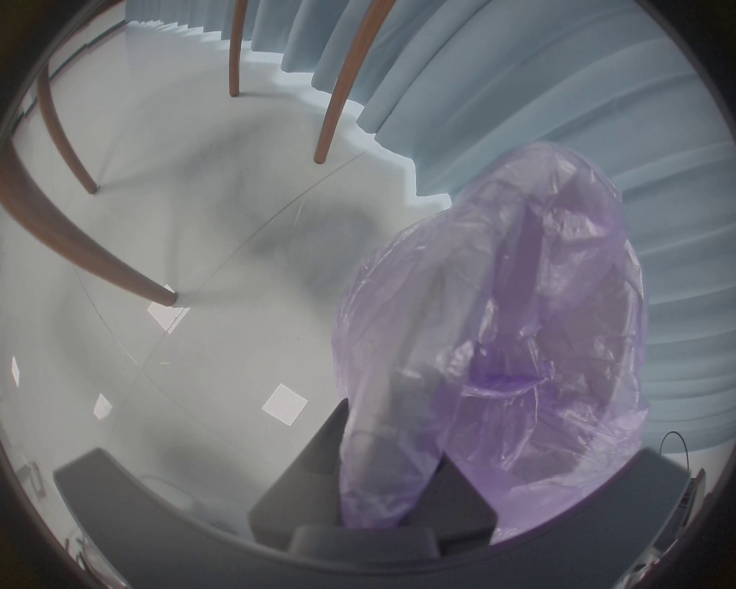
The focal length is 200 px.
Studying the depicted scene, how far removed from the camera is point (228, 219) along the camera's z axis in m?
0.313

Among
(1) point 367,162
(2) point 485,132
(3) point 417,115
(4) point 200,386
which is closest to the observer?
(4) point 200,386

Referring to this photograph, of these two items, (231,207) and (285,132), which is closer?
(231,207)

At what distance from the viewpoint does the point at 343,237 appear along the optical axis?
1.342 feet

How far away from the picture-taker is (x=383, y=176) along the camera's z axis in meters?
0.484

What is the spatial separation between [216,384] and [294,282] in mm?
225

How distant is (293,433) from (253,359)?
0.502 ft

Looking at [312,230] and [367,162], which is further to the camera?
[367,162]

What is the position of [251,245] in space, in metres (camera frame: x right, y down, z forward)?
(-0.212, -0.092, 0.328)

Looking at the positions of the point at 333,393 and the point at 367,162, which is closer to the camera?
the point at 333,393

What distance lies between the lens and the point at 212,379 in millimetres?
263

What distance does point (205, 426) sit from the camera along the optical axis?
0.783 ft

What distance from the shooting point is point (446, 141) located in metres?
0.395

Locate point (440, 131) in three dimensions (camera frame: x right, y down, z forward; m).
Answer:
(0.186, -0.416, 0.401)

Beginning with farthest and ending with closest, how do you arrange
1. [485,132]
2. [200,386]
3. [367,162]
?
[367,162], [485,132], [200,386]

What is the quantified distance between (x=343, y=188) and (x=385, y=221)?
12.6 cm

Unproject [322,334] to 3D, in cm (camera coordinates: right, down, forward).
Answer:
(-8.2, 7.3, 36.1)

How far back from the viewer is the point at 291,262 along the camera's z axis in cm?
35.7

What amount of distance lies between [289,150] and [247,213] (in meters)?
0.192

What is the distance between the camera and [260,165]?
1.147 feet

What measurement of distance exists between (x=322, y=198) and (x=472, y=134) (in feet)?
1.176

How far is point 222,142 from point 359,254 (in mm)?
410

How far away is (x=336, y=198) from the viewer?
41.6 cm
